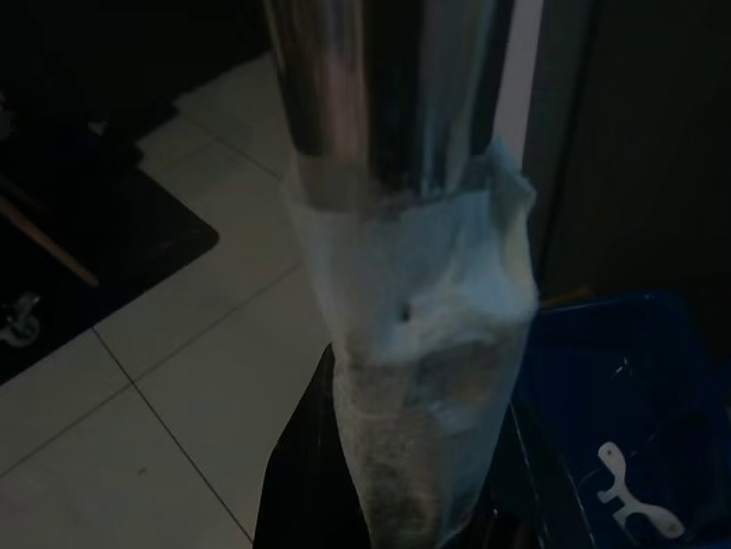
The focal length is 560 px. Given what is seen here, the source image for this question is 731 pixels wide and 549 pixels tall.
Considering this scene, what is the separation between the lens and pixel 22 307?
1.20 meters

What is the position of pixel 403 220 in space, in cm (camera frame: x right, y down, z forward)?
(0.5, -0.7, 7.2)

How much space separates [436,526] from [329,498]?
0.01m

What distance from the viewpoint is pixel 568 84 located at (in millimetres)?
802

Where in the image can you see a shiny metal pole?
(382,81)

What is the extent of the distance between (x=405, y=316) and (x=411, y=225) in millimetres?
13

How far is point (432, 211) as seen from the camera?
72 mm

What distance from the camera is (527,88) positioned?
0.78m

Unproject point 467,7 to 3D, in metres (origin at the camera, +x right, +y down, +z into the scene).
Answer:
(0.011, -0.028, 0.059)

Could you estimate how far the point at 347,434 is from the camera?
0.06 meters

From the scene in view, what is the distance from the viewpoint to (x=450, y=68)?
0.206ft

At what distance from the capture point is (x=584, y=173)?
0.87 meters

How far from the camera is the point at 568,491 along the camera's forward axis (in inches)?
2.61
